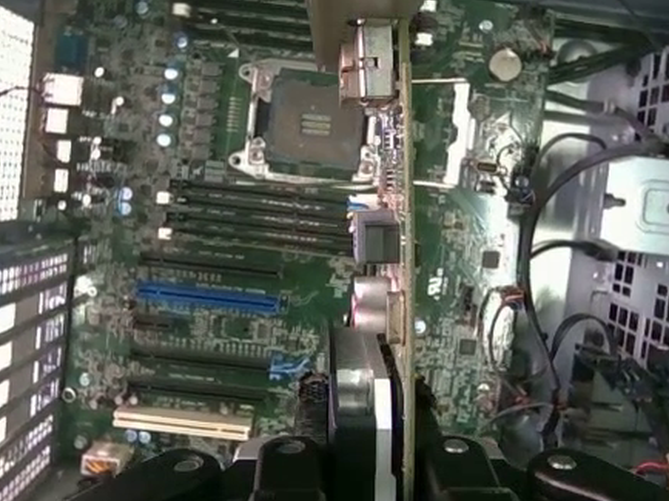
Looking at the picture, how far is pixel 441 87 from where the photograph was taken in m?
0.38

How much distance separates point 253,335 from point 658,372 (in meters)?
0.23

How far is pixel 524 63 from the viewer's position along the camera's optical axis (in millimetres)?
374

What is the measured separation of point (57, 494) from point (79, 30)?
283mm

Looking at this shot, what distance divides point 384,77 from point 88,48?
0.31m

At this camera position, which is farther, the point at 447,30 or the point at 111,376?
the point at 111,376

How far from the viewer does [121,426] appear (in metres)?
0.39

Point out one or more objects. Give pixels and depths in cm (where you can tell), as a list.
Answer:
- gpu [387, 227]
- motherboard [216, 148]: 37.8 cm
- empty processor socket [309, 124]: 37.6 cm

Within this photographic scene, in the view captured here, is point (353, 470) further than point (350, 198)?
No

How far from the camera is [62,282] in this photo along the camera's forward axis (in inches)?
14.57

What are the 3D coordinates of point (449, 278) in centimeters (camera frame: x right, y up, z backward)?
(7.3, -1.7, -38.9)

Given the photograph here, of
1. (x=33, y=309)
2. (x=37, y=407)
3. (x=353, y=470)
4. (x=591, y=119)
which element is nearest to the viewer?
(x=353, y=470)

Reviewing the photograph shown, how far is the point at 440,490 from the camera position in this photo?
0.309 feet

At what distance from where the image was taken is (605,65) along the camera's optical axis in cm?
38.4

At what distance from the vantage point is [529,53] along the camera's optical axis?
37.3 centimetres

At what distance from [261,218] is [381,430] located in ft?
0.92

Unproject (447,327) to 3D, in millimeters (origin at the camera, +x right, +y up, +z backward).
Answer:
(73, -49, -392)

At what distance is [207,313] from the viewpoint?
0.39m
